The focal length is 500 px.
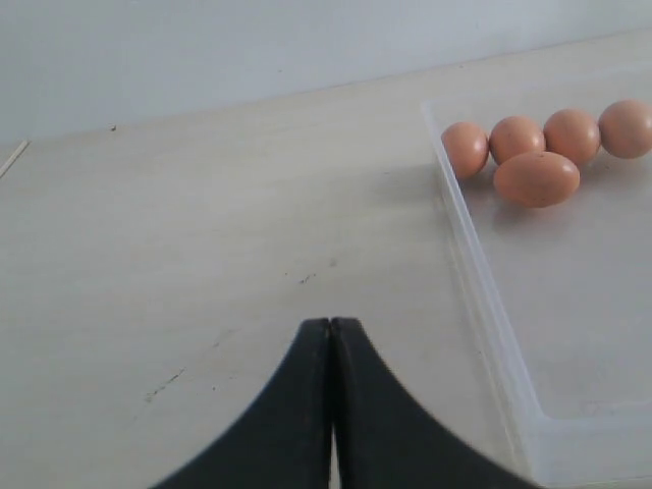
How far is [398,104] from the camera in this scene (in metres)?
0.589

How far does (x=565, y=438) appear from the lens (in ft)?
0.759

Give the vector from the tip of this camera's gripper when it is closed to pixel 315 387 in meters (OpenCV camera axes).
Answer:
(-0.003, -0.003, -0.033)

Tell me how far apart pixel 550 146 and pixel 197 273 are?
0.298 metres

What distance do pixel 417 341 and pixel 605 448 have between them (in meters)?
0.111

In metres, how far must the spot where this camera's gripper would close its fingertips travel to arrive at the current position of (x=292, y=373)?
0.031

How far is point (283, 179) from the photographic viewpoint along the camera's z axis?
0.488 metres

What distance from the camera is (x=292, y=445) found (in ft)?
0.223

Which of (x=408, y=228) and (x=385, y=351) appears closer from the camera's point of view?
(x=385, y=351)

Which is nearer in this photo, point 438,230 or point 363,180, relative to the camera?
point 438,230

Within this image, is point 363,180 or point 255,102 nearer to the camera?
point 363,180

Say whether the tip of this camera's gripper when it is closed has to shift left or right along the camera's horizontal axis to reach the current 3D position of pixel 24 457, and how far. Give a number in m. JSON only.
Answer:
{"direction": "left", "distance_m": 0.171}

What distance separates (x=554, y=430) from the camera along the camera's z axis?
0.233 meters

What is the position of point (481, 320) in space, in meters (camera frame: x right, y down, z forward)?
(0.099, 0.062, 0.318)

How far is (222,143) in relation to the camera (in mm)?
582

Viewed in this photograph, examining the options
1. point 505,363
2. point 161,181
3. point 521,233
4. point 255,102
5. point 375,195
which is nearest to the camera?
point 505,363

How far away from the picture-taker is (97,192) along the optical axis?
53.1 cm

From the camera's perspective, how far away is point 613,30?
25.27 inches

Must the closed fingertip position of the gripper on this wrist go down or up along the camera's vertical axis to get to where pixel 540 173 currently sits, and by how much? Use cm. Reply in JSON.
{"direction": "up", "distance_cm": 6.6}

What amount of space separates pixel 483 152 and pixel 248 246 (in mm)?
206

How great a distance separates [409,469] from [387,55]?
633 millimetres

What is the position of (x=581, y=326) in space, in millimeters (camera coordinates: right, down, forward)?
(153, 62, 301)

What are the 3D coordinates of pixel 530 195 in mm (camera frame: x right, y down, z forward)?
(150, -20, 368)

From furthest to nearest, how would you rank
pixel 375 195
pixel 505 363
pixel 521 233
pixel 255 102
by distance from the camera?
1. pixel 255 102
2. pixel 375 195
3. pixel 521 233
4. pixel 505 363

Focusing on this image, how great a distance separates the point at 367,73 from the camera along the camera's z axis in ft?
2.153

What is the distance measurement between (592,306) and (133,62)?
56.6 centimetres

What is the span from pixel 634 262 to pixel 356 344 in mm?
304
